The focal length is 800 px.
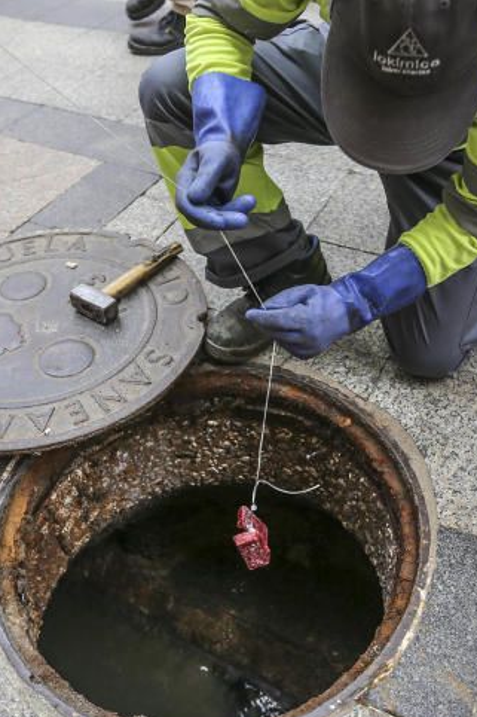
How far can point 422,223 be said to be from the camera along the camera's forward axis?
2.13 m

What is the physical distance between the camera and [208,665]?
2623 millimetres

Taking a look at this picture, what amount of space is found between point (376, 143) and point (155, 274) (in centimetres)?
124

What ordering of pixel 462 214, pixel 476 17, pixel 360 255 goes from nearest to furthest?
pixel 476 17 → pixel 462 214 → pixel 360 255

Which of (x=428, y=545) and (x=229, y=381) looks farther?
(x=229, y=381)

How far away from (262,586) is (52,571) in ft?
2.57

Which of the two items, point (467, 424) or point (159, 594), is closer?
point (467, 424)

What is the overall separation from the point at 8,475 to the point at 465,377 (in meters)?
1.39

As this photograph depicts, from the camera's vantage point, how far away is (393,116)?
1.60 metres

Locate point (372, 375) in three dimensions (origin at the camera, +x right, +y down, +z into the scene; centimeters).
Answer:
(41, 5, 248)

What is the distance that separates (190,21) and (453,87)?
1020mm

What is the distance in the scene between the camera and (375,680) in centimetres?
182

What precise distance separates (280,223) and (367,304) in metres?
0.54

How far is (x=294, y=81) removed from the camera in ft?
7.78

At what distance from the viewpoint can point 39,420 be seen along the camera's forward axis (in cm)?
230

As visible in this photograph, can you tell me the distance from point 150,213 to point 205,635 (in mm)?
1584

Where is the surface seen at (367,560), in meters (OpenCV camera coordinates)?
(0.41, 0.64, 2.60)

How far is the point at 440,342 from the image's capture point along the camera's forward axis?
7.70 feet

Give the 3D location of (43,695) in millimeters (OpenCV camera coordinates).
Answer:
(-438, 755, 1823)

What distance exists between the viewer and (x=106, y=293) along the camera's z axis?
8.51 feet

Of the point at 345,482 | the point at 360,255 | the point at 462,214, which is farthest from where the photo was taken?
the point at 360,255

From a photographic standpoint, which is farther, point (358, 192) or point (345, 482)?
point (358, 192)

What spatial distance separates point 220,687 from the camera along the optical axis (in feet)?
8.41
